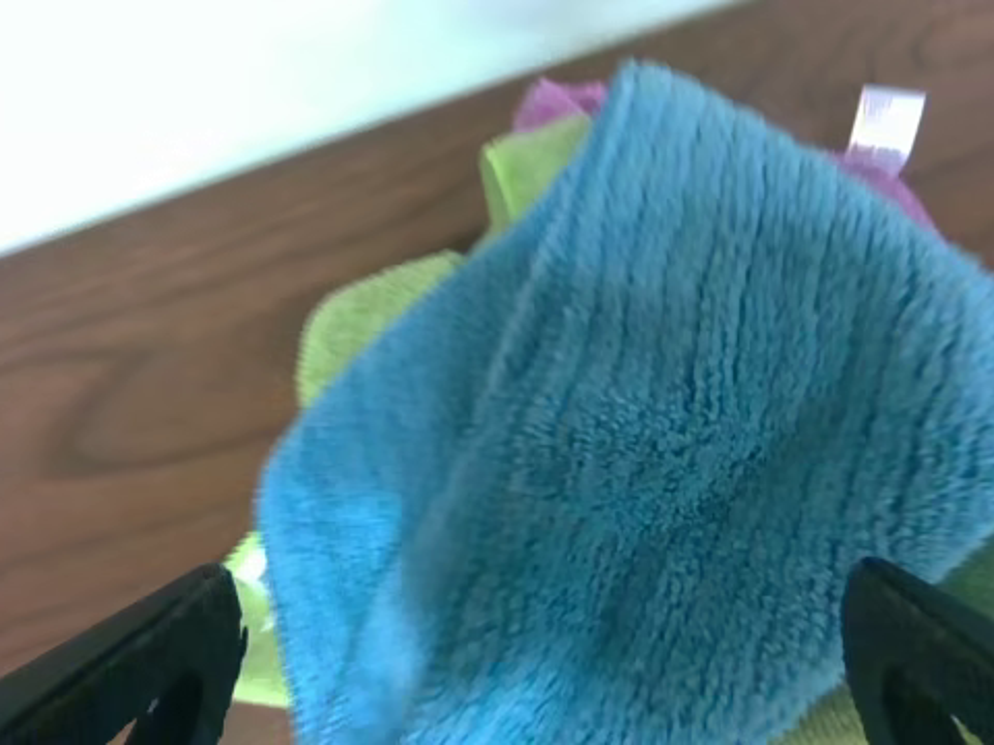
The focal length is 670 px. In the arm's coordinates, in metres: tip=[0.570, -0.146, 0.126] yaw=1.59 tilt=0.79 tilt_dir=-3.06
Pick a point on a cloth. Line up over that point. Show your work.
Cloth: pixel (560, 568)
Where the gripper would land: (540, 618)
Gap right in the image ~ 0.004 m
Gap up in the image ~ 0.010 m
Image right, in the arm's axes = (cos(yaw), sin(yaw)) = (cos(1.59), sin(1.59)) = (-0.019, 1.000)
Image up, in the arm's axes = (-sin(yaw), cos(yaw)) = (-1.000, -0.019)
Move = gap right * image right + gap up * image up = 0.004 * (-0.019, 1.000) + 0.010 * (-1.000, -0.019) = (-0.010, 0.004) m
Target = tip + move = (0.570, -0.146) + (-0.010, 0.004) = (0.560, -0.142) m
Distance to move = sqrt((-0.010)**2 + 0.004**2) = 0.011 m
Lined up to begin with (within 0.02 m)? 0.011 < 0.02, so yes
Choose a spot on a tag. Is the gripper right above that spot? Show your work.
Tag: pixel (891, 106)
Where the gripper would land: (540, 618)
Gap right in the image ~ 0.123 m
Gap up in the image ~ 0.176 m
Image right, in the arm's axes = (cos(yaw), sin(yaw)) = (cos(1.59), sin(1.59)) = (-0.019, 1.000)
Image up, in the arm's axes = (-sin(yaw), cos(yaw)) = (-1.000, -0.019)
Move = gap right * image right + gap up * image up = 0.123 * (-0.019, 1.000) + 0.176 * (-1.000, -0.019) = (-0.178, 0.120) m
Target = tip + move = (0.570, -0.146) + (-0.178, 0.120) = (0.392, -0.026) m
Distance to move = sqrt((-0.178)**2 + 0.120**2) = 0.215 m
Lined up (within 0.02 m)? 0.215 >= 0.02, so no
